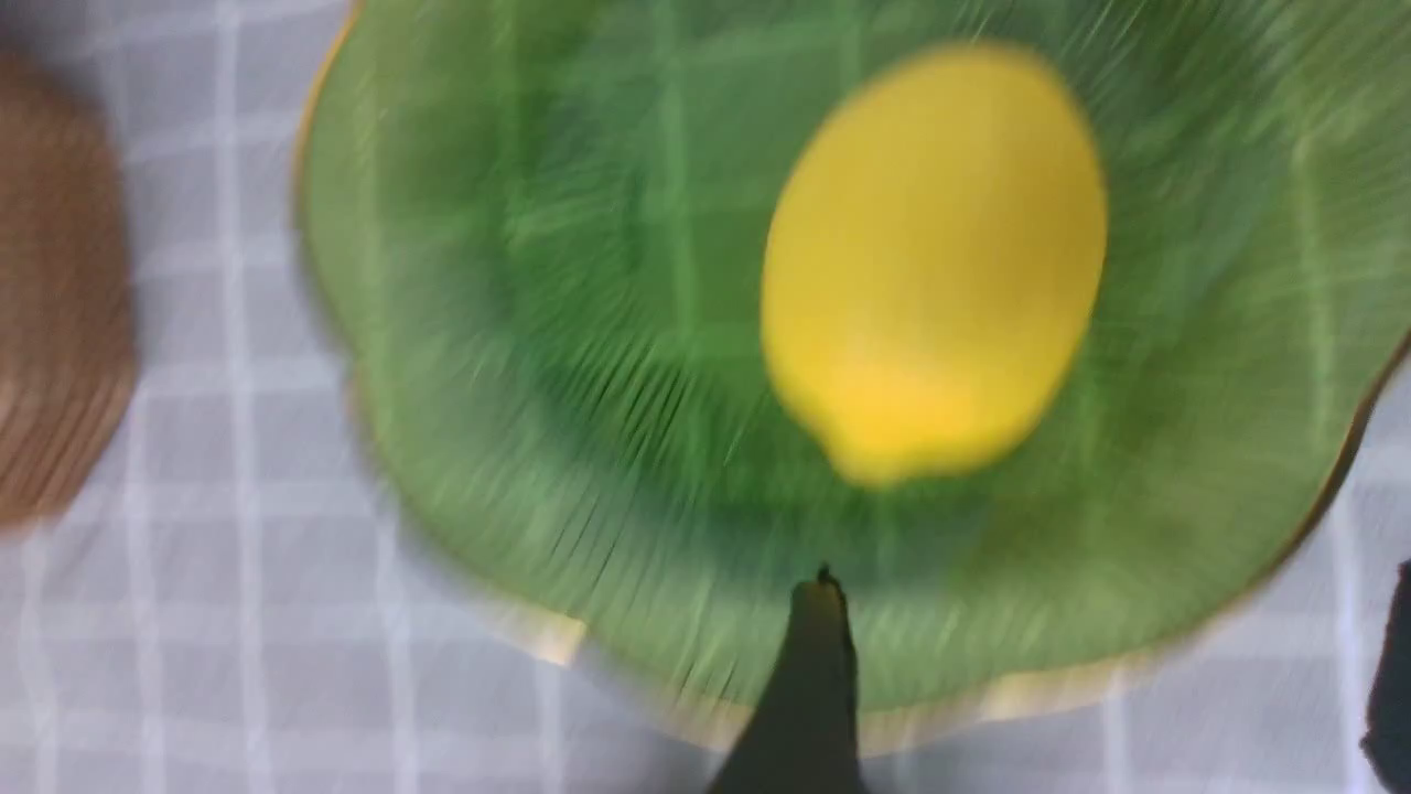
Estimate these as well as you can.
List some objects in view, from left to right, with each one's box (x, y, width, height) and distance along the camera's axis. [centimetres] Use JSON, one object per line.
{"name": "brown woven basket", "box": [0, 52, 137, 473], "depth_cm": 30.0}
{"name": "green glass plate", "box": [299, 0, 1112, 737], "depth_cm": 27.3}

